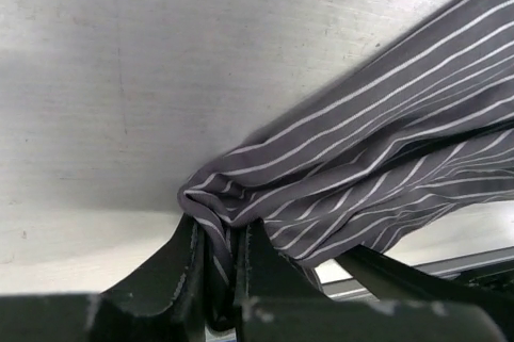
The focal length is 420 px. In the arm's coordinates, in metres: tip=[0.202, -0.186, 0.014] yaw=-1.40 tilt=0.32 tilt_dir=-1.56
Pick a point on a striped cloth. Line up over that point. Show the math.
Striped cloth: at (466, 115)
Spot straight below the gripper: (226, 201)
Error right in the picture: about 0.082 m
Error up in the picture: about 0.028 m
Picture right, in the arm's axes = (cos(yaw), sin(yaw)) = (cos(-1.40), sin(-1.40)) = (0.170, -0.985)
Picture up, in the arm's axes = (-sin(yaw), cos(yaw)) = (0.985, 0.170)
Move = error right * picture right + error up * picture up = 0.082 * (0.170, -0.985) + 0.028 * (0.985, 0.170) = (0.042, -0.076) m
Goal = tip + move = (0.202, -0.186) + (0.042, -0.076) = (0.244, -0.262) m
Distance to move = sqrt(0.042^2 + (-0.076)^2) = 0.087 m
Already lined up (within 0.02 m)? 0.087 >= 0.02, so no
